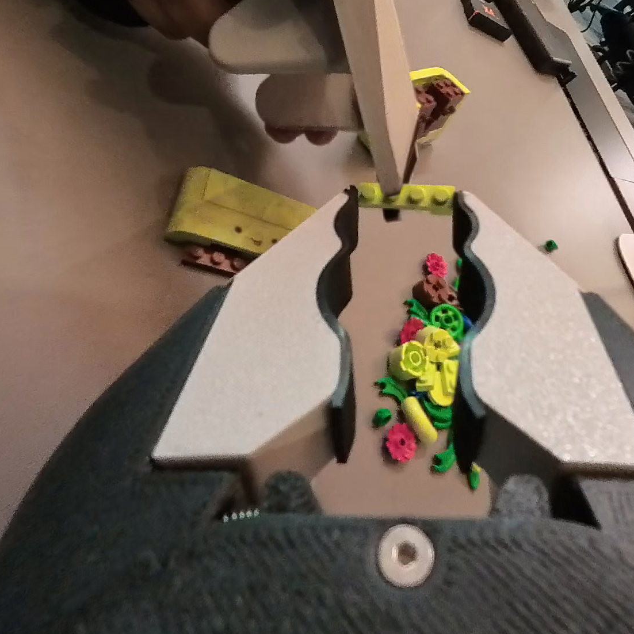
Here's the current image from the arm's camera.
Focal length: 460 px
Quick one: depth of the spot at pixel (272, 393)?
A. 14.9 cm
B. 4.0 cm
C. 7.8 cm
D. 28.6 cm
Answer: C.
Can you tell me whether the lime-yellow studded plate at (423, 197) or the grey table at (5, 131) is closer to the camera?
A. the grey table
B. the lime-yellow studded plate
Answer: B.
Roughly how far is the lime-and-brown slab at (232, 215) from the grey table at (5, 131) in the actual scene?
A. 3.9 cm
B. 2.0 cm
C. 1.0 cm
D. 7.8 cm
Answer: D.
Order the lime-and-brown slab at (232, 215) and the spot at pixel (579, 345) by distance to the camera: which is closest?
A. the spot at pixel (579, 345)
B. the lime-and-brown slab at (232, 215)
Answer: A.
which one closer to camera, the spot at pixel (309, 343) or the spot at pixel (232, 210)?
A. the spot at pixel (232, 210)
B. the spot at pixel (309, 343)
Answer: B.
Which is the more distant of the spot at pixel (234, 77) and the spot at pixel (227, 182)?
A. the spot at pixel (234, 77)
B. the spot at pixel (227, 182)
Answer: A.
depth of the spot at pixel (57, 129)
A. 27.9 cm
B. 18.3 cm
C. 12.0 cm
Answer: B.
